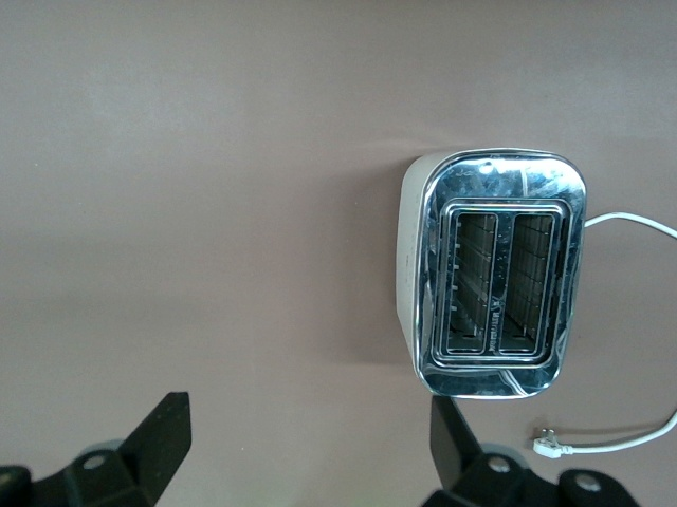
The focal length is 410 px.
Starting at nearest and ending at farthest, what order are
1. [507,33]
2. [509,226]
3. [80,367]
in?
[509,226] < [507,33] < [80,367]

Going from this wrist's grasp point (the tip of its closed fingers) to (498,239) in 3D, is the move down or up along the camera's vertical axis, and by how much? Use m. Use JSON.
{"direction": "up", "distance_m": 0.074}

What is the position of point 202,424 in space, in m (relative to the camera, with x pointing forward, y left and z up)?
(0.631, 0.215, -0.262)

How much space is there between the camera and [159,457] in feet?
0.410

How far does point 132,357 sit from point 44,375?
0.466ft

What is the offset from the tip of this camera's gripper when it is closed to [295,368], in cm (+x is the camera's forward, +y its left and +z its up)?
(44.4, 5.7, -10.8)

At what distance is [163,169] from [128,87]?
11.0 cm

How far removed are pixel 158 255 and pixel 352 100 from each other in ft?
1.111

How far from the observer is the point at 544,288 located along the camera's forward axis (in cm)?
39.4

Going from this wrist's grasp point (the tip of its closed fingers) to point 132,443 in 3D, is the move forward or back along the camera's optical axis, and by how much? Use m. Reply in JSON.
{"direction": "back", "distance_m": 0.049}

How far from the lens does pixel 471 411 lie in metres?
0.619

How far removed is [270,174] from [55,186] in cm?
29.4

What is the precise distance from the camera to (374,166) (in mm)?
539

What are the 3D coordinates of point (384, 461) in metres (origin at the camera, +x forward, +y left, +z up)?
(0.644, -0.068, -0.326)

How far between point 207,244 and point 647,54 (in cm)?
61.5

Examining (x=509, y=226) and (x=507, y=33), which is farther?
(x=507, y=33)

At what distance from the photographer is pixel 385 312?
1.922ft

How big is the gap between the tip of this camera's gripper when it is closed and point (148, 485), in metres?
0.064

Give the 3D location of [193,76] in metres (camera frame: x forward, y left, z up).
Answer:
(0.517, 0.188, 0.227)

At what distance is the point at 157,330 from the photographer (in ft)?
1.956

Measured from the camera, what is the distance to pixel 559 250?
0.378m

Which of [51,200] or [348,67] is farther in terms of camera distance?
[51,200]

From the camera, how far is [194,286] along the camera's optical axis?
58.0cm

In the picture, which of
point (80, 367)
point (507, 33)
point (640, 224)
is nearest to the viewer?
point (507, 33)

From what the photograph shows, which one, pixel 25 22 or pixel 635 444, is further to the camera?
pixel 635 444

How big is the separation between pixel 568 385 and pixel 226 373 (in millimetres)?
511

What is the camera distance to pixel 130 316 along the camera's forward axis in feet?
1.942
